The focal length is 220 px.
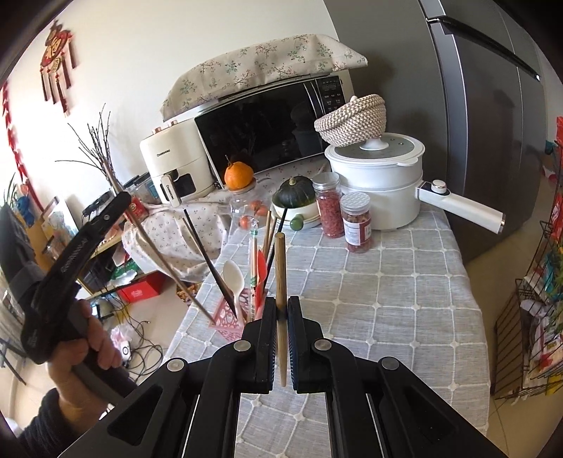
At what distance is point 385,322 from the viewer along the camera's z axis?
0.31 meters

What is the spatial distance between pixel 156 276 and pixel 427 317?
1187 mm

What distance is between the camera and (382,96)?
1.837ft

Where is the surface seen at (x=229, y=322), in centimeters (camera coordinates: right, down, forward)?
(-8.6, 11.9, 32.7)

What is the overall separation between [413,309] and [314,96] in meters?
0.59

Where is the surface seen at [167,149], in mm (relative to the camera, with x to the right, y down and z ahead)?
(-379, -323, 585)

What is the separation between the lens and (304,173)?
681mm

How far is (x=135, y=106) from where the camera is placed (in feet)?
2.12

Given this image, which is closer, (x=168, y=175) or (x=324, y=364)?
(x=324, y=364)

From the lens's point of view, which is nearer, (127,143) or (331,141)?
(331,141)

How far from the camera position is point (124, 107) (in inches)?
24.92

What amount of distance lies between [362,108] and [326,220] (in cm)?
25.7

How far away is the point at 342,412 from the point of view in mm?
47

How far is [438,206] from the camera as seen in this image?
35.7 cm

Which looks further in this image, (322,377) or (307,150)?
(307,150)

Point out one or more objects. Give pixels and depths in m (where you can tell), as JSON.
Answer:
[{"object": "grey checked tablecloth", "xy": [369, 299], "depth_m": 0.354}, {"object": "microwave", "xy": [267, 123], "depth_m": 0.551}, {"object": "air fryer", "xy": [172, 165], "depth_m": 0.622}, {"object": "single wooden chopstick", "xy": [280, 271], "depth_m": 0.126}, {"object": "fridge", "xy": [493, 105]}, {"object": "long handle", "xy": [469, 210]}]

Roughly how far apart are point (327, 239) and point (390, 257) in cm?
15.8

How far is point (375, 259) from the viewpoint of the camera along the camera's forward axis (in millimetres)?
416
